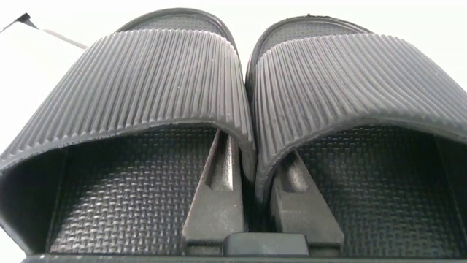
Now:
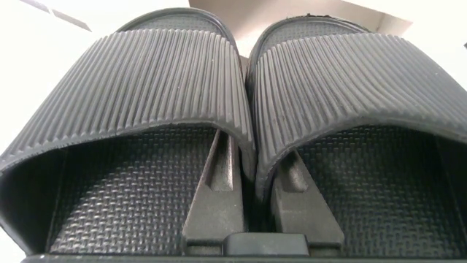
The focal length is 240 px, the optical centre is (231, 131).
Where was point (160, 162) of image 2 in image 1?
moved
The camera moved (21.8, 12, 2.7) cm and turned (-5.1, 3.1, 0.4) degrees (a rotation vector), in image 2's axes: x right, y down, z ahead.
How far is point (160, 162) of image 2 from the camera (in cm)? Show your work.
In image 1: it moved, so can't triangulate
Depth by eye ≈ 10.4 cm
